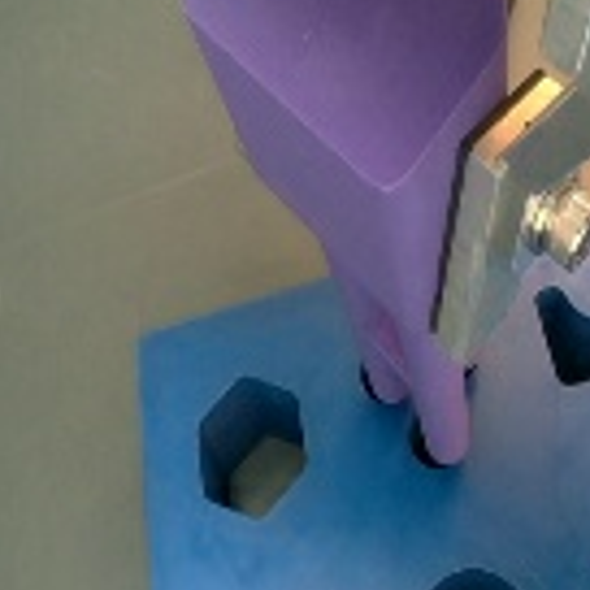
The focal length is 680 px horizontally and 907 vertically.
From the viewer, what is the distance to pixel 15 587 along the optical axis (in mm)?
299

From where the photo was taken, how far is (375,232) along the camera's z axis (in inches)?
4.86

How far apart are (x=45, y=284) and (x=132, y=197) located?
0.186 feet

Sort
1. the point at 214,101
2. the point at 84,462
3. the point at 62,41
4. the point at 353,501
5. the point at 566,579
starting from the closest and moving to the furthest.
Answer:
the point at 566,579, the point at 353,501, the point at 84,462, the point at 214,101, the point at 62,41

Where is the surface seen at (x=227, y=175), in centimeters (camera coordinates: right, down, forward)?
(-3.5, -4.7, 36.8)

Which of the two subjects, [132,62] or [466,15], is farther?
[132,62]

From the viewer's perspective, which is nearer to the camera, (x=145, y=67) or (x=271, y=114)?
(x=271, y=114)

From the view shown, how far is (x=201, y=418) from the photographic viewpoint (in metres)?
0.262

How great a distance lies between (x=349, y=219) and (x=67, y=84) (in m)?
0.327

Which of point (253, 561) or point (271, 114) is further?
point (253, 561)

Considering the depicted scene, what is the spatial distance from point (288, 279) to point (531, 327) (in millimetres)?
126

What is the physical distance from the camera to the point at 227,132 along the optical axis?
37.9 centimetres

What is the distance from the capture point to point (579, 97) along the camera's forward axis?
0.352 feet

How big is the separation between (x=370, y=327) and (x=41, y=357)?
0.653 feet

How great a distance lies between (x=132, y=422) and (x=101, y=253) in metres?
0.077

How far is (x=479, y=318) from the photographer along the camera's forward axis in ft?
0.455

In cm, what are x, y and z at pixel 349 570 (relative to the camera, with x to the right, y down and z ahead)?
(1.9, 7.2, 23.1)

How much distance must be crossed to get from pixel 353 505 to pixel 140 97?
0.239m

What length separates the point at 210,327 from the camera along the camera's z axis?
27.6 centimetres

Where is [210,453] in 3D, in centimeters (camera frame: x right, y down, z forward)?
(-3.4, 4.8, 27.1)

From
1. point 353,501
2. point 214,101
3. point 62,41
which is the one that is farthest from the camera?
point 62,41

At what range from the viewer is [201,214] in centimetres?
36.1

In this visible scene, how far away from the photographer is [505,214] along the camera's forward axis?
11.7 centimetres
